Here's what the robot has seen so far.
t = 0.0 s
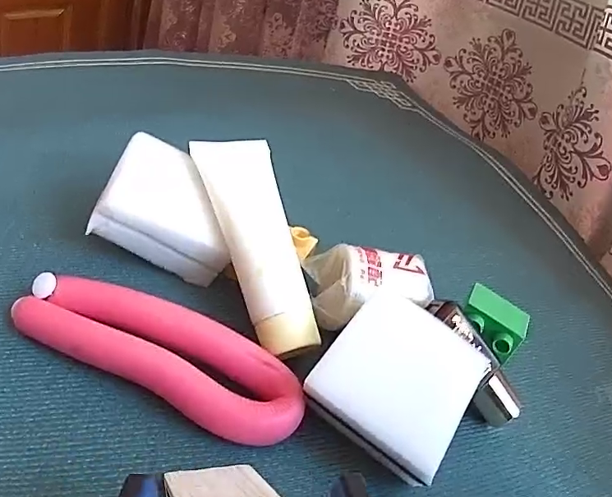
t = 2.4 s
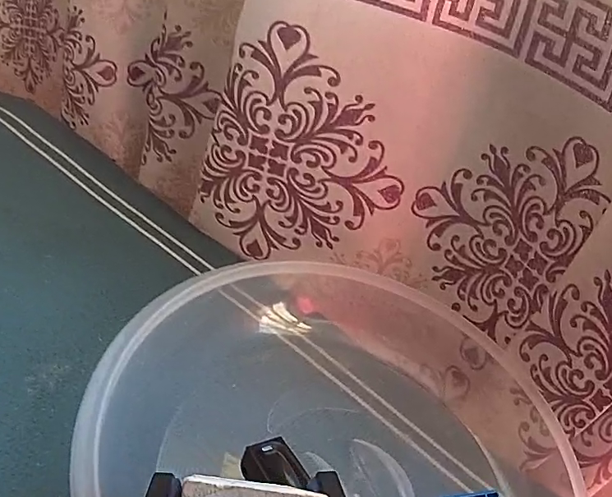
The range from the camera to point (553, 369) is 23 centimeters.
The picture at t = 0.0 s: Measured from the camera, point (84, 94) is 37 centimeters away.
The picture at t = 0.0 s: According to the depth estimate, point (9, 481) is 12 centimeters from the camera.
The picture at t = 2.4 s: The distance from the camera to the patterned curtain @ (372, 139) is 25 centimeters.
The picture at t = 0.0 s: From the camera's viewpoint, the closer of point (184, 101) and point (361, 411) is point (361, 411).
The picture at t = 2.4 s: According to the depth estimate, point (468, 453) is 24 centimeters from the camera.
